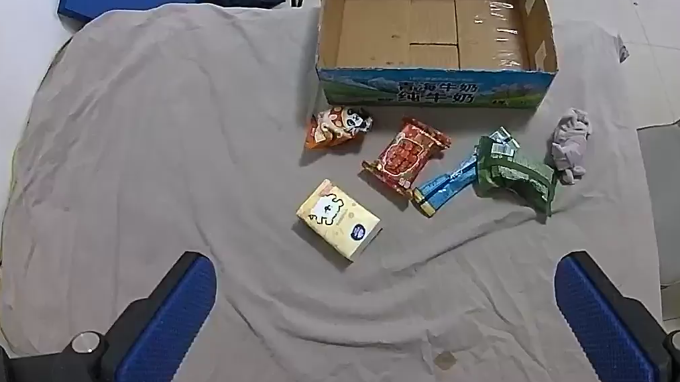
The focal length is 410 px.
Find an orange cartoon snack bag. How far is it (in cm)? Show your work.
Position in the image: (333, 129)
Edges: (307, 136), (366, 115)
Span in pixels = √((366 − 307)² + (136 − 115)²) = 63 px
Physical span ≈ 8.9 cm
Distance = focal length × physical span ÷ span in pixels = 410 × 8.9 ÷ 63 = 57.9 cm
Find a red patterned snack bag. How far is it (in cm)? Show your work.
Position in the image: (406, 158)
Edges: (383, 183), (428, 125)
Span in pixels = √((428 − 383)² + (183 − 125)²) = 73 px
Physical span ≈ 10.3 cm
Distance = focal length × physical span ÷ span in pixels = 410 × 10.3 ÷ 73 = 57.8 cm
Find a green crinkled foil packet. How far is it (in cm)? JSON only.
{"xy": [516, 172], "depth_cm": 51.8}
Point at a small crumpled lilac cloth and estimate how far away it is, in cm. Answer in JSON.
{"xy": [571, 143], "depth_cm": 53.0}
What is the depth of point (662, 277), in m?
0.717
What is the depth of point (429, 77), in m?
0.535
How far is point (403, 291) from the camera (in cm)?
48.7
